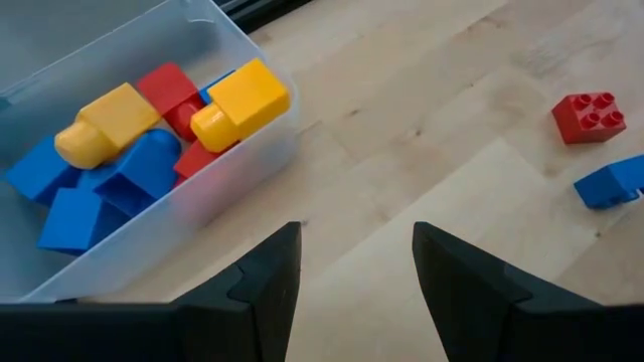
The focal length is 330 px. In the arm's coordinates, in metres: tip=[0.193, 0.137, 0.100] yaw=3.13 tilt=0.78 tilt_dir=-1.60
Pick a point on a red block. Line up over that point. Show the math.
Red block: at (589, 117)
Spot straight below the gripper: (337, 285)
Gap right in the image ~ 0.177 m
Gap up in the image ~ 0.109 m
Image right, in the arm's axes = (cos(yaw), sin(yaw)) = (cos(3.13), sin(3.13)) = (-1.000, 0.012)
Image up, in the arm's axes = (-sin(yaw), cos(yaw)) = (-0.012, -1.000)
Move = gap right * image right + gap up * image up = 0.177 * (-1.000, 0.012) + 0.109 * (-0.012, -1.000) = (-0.178, -0.107) m
Target = tip + move = (0.193, 0.137) + (-0.178, -0.107) = (0.015, 0.030) m
Distance to move = sqrt((-0.178)**2 + (-0.107)**2) = 0.208 m
Lined up to begin with (within 0.02 m)? 0.208 >= 0.02, so no
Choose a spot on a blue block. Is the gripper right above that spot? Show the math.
Blue block: at (84, 219)
Spot straight below the gripper: (337, 285)
Gap right in the image ~ -0.154 m
Gap up in the image ~ 0.033 m
Image right, in the arm's axes = (cos(yaw), sin(yaw)) = (cos(3.13), sin(3.13)) = (-1.000, 0.012)
Image up, in the arm's axes = (-sin(yaw), cos(yaw)) = (-0.012, -1.000)
Move = gap right * image right + gap up * image up = -0.154 * (-1.000, 0.012) + 0.033 * (-0.012, -1.000) = (0.154, -0.035) m
Target = tip + move = (0.193, 0.137) + (0.154, -0.035) = (0.347, 0.102) m
Distance to move = sqrt(0.154**2 + (-0.035)**2) = 0.158 m
Lined up (within 0.02 m)? 0.158 >= 0.02, so no
